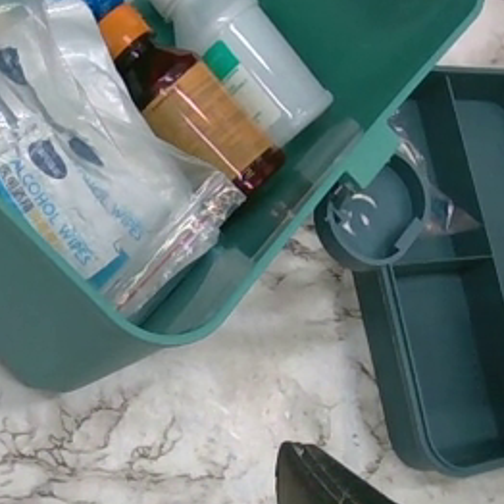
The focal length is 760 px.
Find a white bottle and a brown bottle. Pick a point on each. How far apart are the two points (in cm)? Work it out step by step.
White bottle: pixel (220, 24), depth ≈ 33.6 cm
Brown bottle: pixel (187, 106), depth ≈ 32.0 cm
Difference in the image plane ≈ 4.5 cm
Depth difference = 33.6 - 32.0 = 1.6 cm
Total distance = √(difference in the image plane² + depth difference²) = √(4.5² + 1.6²) = 4.8 cm
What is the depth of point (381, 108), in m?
0.26
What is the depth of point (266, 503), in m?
0.35
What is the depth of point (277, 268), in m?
0.37
